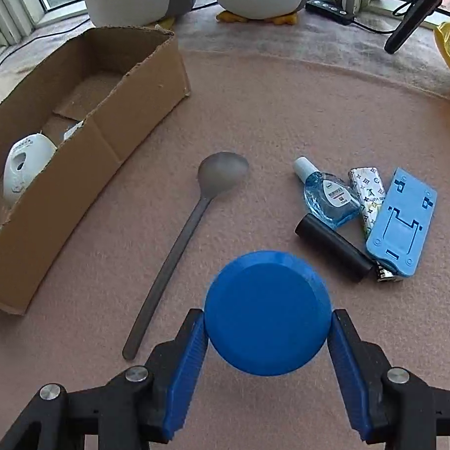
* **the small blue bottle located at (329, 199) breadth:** 0.03 m
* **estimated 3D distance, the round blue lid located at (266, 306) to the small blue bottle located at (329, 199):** 0.10 m
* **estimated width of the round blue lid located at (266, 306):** 0.05 m
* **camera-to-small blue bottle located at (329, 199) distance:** 0.19 m
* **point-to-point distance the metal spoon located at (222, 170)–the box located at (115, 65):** 0.21 m
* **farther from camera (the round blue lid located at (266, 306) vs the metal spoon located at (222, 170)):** the metal spoon
